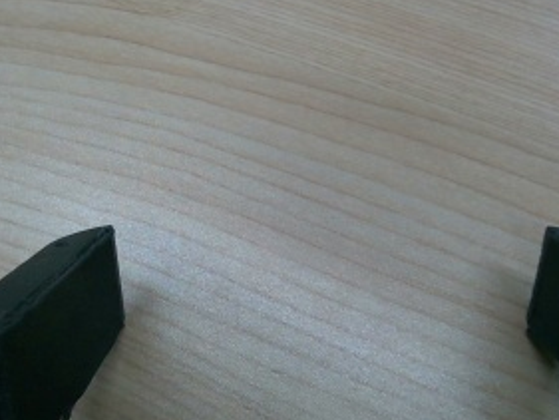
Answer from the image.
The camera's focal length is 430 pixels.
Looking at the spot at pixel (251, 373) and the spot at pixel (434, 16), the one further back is the spot at pixel (434, 16).
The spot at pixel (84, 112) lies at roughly 126 millimeters from the camera.
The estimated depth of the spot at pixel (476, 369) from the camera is 92 millimeters.
